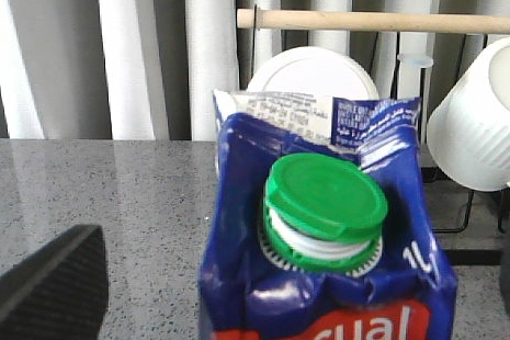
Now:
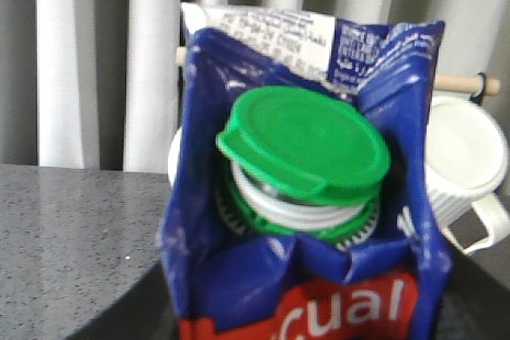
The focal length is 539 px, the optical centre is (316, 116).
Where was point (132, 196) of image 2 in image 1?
[203, 163]
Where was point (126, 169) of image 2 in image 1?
[195, 137]
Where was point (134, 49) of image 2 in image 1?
[195, 19]
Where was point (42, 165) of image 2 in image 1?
[116, 138]
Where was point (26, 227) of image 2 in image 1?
[109, 195]
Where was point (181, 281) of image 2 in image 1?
on the gripper
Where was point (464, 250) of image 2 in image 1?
out of view
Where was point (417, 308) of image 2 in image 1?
on the gripper
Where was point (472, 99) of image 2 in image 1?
out of view
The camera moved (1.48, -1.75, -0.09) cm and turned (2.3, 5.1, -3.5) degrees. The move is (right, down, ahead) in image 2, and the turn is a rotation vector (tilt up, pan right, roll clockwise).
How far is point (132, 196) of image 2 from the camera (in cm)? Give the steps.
Match in image 1: (203, 163)
Lens distortion: small
Corrected for the turn = (203, 163) rotated by (-2.3, -5.1, 3.5) degrees = (148, 178)
Parallax in y = 178 - 196 = -18 px
Pixels from centre = 178 - 116 = 62 px
Depth = (focal length × move down - pixels from centre × move ahead) / parallax = (539 × (-1.75) - 62 × (-0.09)) / (-18) = (-943.25 - (-5.58)) / (-18) = -937.67 / (-18) = 52.1 cm
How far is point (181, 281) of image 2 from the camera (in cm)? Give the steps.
Match in image 1: it moves with the camera, so can't triangulate
Depth by eye ≈ 8.2 cm
